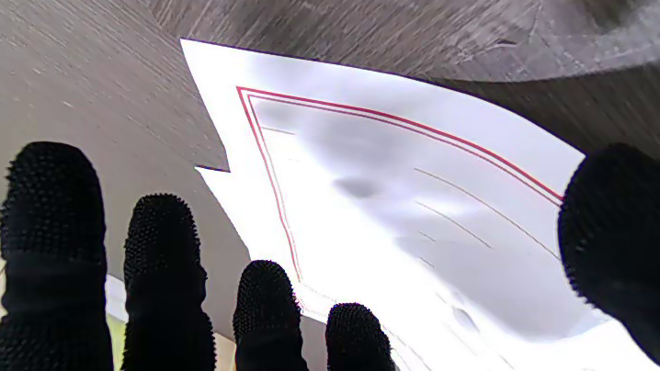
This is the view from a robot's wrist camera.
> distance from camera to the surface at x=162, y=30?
It's roughly 0.139 metres from the lens.
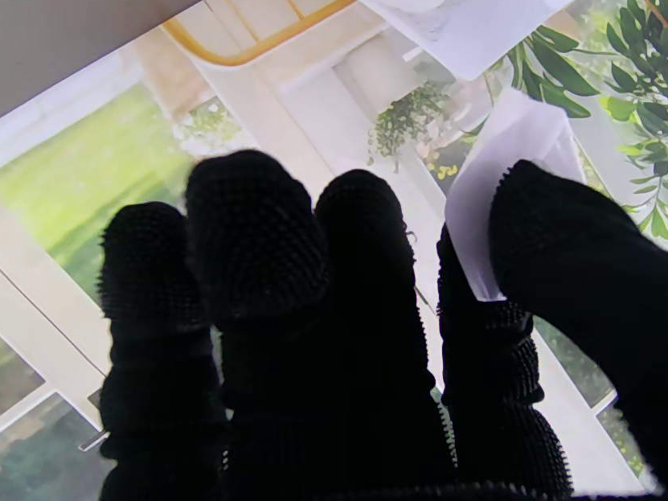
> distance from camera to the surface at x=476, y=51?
It's roughly 0.470 metres from the lens.
